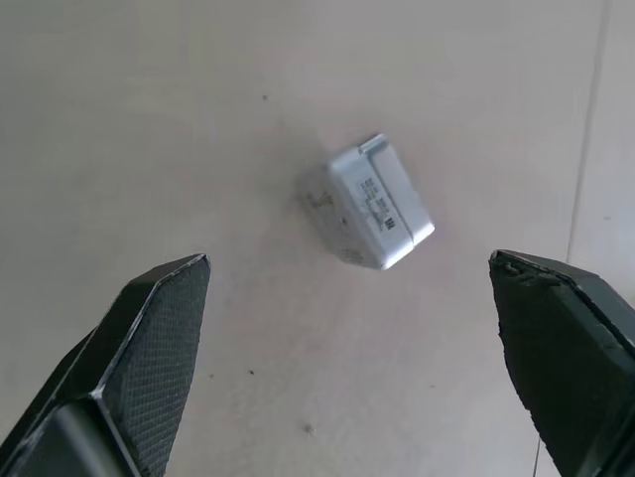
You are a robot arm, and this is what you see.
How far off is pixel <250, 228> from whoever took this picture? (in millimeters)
around 145 mm
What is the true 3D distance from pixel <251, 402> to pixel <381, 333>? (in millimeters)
around 58 mm
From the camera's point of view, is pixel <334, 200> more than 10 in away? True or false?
false
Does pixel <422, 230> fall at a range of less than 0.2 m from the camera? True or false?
true
